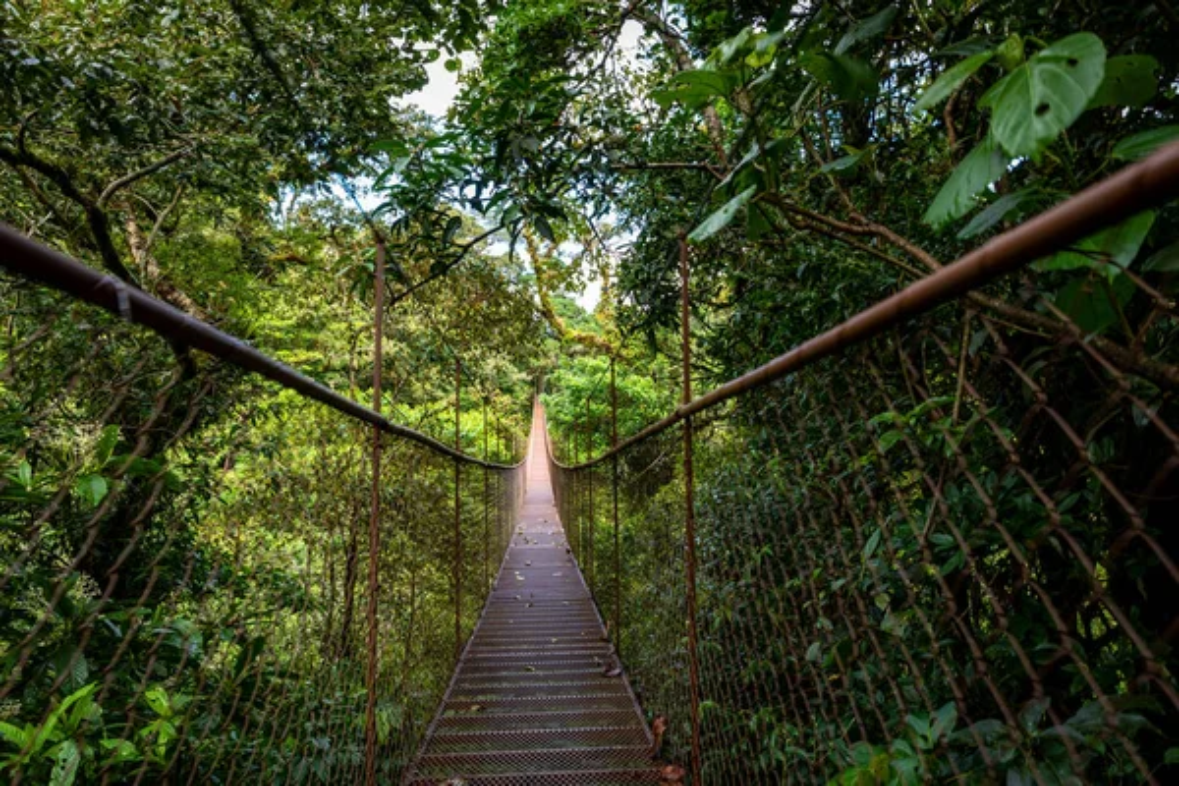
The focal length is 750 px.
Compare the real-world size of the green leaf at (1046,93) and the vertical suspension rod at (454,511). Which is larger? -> The vertical suspension rod.
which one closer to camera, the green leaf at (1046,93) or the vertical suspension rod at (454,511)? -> The green leaf.
